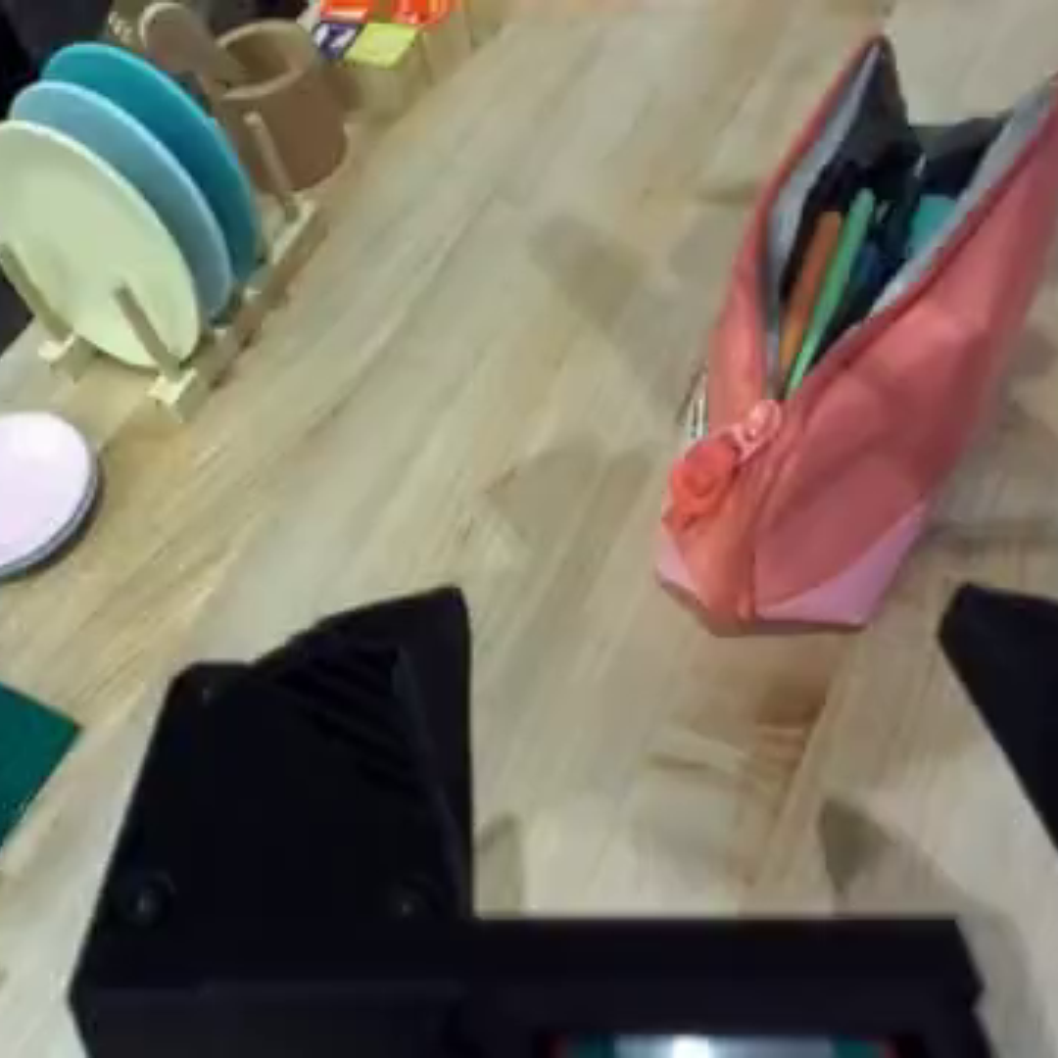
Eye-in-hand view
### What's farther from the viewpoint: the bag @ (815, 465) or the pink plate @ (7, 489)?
pink plate

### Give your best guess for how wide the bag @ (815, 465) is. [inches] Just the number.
3.7

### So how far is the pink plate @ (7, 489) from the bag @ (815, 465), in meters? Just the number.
0.331

